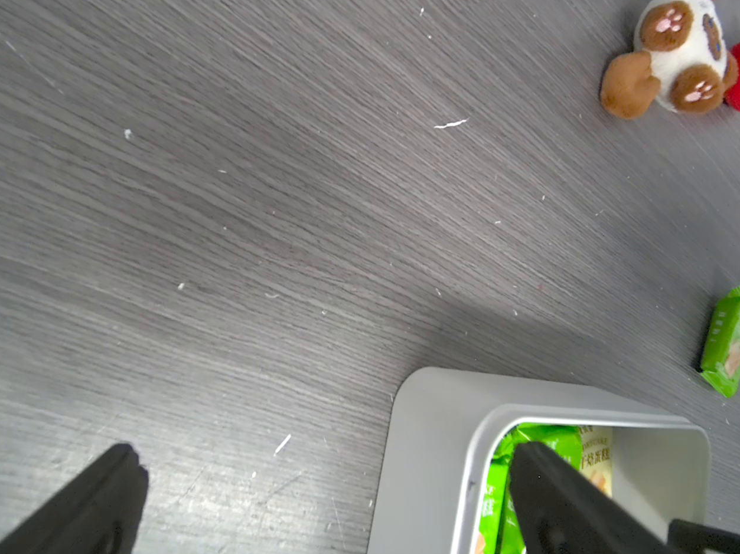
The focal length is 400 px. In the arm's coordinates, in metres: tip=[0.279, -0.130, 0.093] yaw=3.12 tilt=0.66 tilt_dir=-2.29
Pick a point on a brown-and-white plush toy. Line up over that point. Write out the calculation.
Brown-and-white plush toy: pixel (681, 68)
Where the gripper would land: (229, 377)
Error right in the image ≈ 0.293 m
Error up in the image ≈ 0.164 m
Image right, in the arm's axes = (cos(yaw), sin(yaw)) = (cos(3.12), sin(3.12)) = (-1.000, 0.022)
Image up, in the arm's axes = (-sin(yaw), cos(yaw)) = (-0.022, -1.000)
Move = error right · image right + error up · image up = 0.293 · (-1.000, 0.022) + 0.164 · (-0.022, -1.000) = (-0.297, -0.158) m
Goal = tip + move = (0.279, -0.130) + (-0.297, -0.158) = (-0.018, -0.288) m
Distance to move = √((-0.297)² + (-0.158)²) = 0.336 m
Lined up before the move (within 0.02 m)? 0.336 ≥ 0.02, so no
